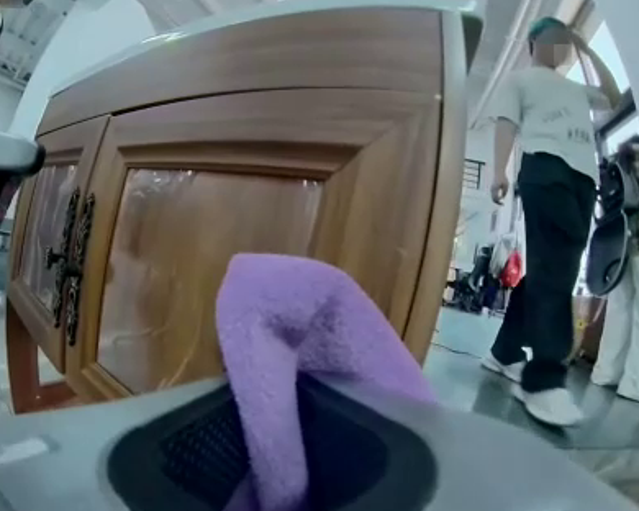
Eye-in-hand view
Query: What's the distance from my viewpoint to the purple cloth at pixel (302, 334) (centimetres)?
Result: Around 9.5 cm.
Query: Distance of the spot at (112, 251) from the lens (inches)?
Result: Around 6.2 in.
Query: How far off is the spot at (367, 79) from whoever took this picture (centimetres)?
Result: Around 11.4 cm.
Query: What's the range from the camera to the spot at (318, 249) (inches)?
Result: Around 4.6 in.
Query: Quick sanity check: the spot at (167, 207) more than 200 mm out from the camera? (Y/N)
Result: N.
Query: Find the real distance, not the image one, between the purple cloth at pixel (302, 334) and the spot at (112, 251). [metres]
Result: Around 0.174 m.
